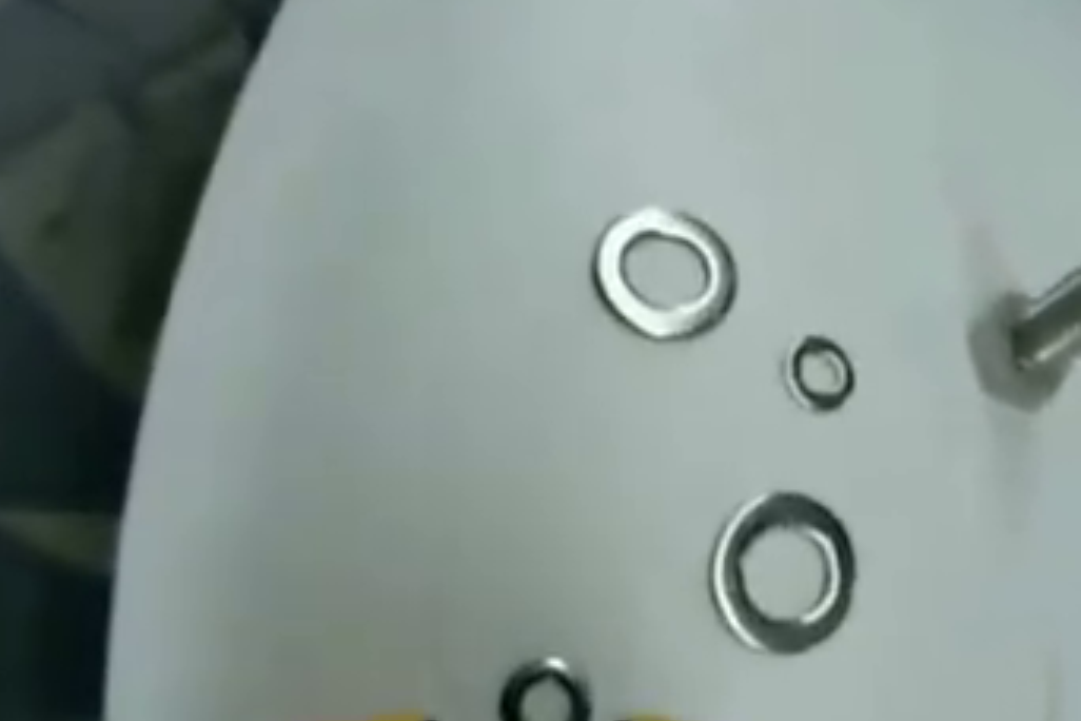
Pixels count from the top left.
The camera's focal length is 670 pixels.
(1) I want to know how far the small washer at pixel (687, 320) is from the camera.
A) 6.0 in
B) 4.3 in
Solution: A)
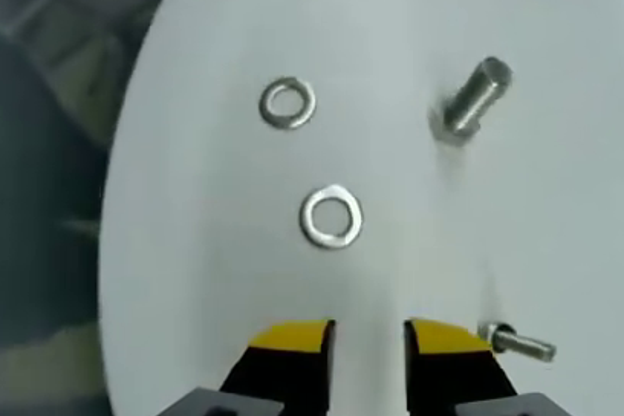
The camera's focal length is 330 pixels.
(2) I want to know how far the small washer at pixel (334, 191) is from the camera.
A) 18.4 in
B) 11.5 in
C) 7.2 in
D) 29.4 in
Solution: C)
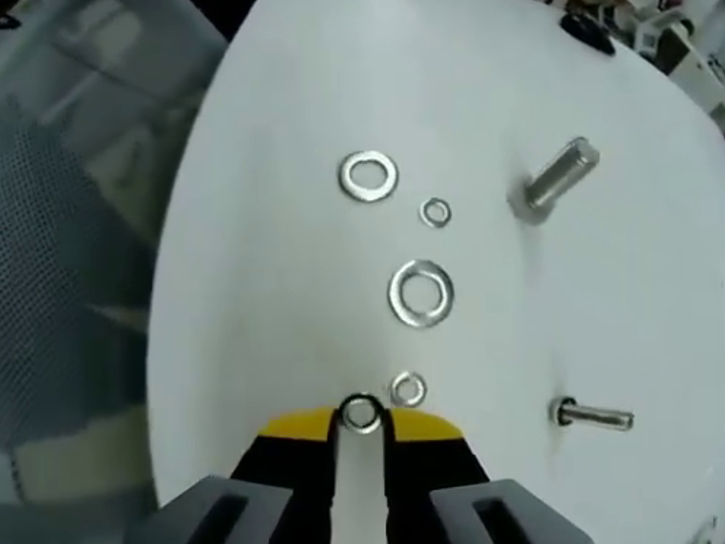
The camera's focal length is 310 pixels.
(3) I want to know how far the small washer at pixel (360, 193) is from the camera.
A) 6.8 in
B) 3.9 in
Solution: A)
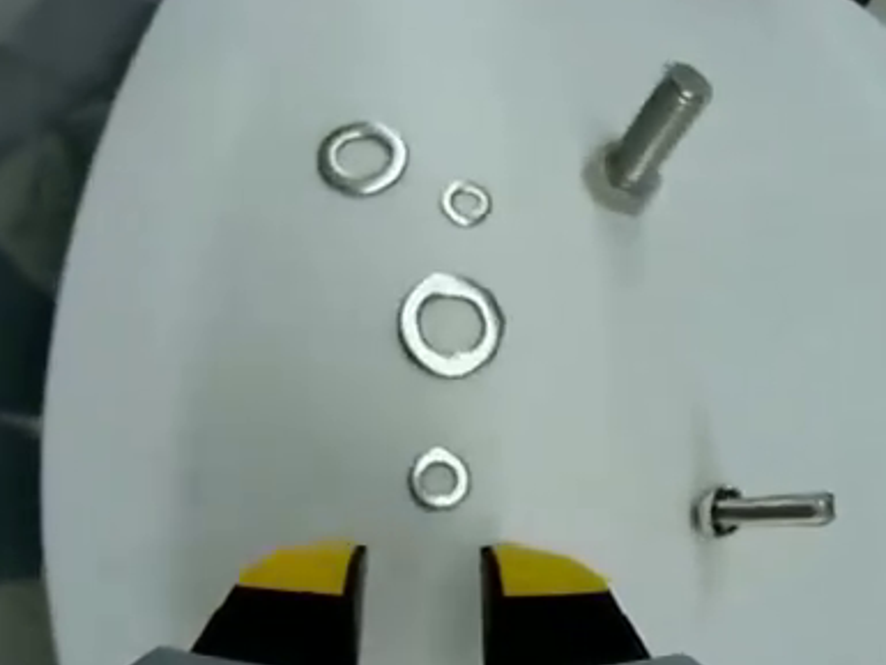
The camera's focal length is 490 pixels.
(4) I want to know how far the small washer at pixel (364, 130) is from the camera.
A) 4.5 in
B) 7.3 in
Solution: B)
